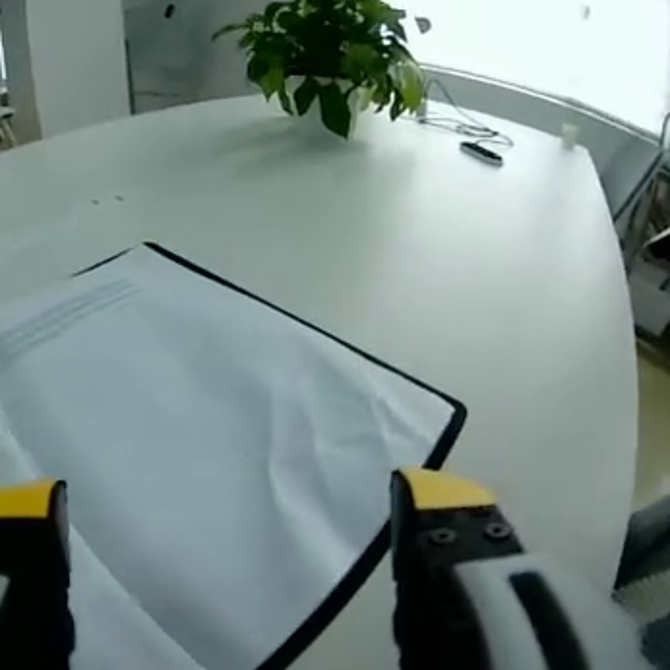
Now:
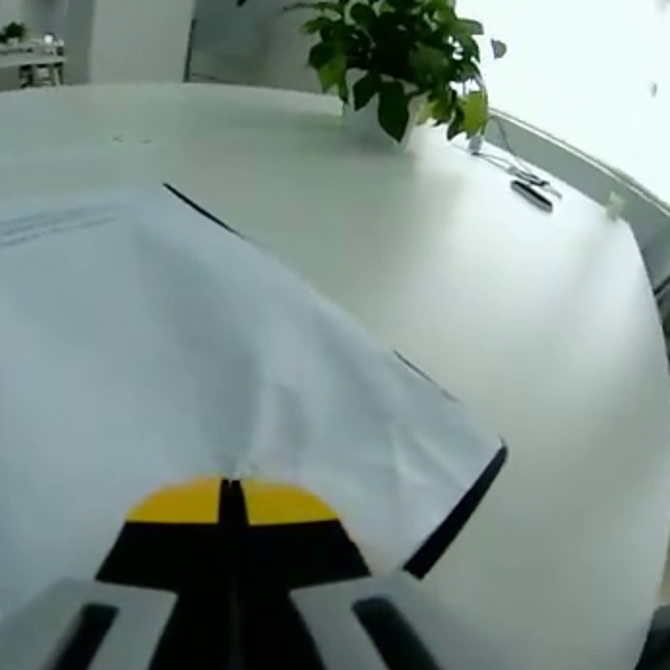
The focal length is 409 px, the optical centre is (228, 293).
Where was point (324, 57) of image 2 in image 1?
[261, 69]
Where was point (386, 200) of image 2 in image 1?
[344, 205]
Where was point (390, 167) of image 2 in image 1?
[342, 164]
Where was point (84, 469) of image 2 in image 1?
[168, 495]
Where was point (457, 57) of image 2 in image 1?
[386, 42]
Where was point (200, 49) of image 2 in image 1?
[139, 68]
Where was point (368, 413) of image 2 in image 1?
[353, 409]
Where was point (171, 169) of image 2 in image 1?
[149, 224]
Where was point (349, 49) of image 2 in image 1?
[283, 59]
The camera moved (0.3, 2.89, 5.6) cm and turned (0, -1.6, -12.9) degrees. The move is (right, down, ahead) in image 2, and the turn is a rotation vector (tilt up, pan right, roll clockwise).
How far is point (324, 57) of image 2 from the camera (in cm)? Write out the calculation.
In image 1: (261, 69)
Lens distortion: too large to triangulate
Depth by eye: about 65.9 cm
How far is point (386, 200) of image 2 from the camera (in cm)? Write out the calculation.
In image 1: (344, 205)
Lens distortion: too large to triangulate
Depth by eye: about 40.3 cm
